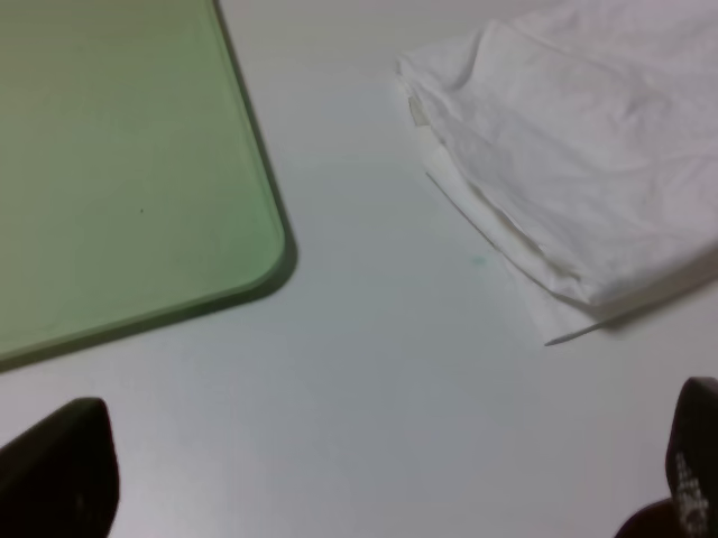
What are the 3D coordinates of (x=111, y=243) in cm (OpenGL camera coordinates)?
(-15.8, 1.9, -42.8)

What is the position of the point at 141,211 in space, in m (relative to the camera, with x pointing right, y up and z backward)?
(-0.143, 0.040, -0.440)

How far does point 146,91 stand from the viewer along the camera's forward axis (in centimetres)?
48.9

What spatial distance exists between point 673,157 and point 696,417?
381 millimetres

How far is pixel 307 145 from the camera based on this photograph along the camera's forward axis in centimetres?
47.4

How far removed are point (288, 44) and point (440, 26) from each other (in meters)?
0.118

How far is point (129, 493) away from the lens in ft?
1.179

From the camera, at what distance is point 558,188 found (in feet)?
1.486

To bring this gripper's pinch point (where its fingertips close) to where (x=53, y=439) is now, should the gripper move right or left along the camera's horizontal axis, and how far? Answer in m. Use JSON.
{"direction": "left", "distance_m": 0.050}

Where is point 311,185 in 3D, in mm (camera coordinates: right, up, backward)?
(-36, 59, -457)

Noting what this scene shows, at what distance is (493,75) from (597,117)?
0.265 ft

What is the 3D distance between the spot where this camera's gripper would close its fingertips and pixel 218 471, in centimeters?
26.5

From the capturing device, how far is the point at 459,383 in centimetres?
38.7

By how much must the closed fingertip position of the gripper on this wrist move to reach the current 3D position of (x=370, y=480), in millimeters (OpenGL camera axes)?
(0, -79, -236)

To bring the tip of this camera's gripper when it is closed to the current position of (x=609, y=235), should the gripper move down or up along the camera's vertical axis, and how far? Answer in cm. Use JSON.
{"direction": "up", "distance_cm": 5.4}

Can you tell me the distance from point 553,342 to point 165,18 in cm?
37.5

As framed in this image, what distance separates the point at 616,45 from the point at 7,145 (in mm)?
436

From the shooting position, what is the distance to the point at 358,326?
405 mm

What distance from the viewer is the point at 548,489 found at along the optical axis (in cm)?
35.7

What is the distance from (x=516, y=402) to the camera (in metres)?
0.381

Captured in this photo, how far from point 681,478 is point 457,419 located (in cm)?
26.0

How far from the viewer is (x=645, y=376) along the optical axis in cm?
38.9
